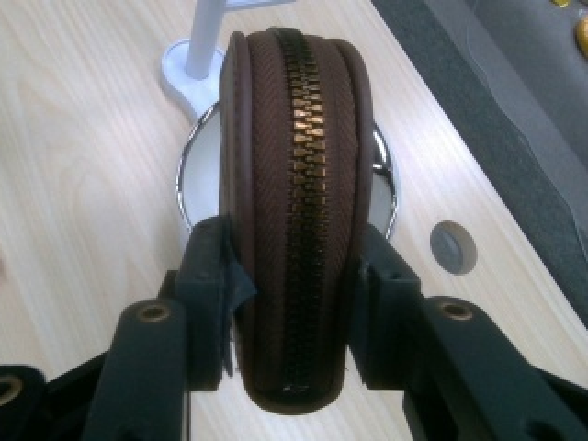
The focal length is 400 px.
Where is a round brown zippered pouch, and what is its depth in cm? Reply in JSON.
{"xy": [296, 155], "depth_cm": 7.9}
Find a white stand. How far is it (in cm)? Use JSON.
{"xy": [192, 63], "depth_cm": 30.9}
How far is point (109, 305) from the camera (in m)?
0.261
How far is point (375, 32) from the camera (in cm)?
41.4
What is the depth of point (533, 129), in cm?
151.4
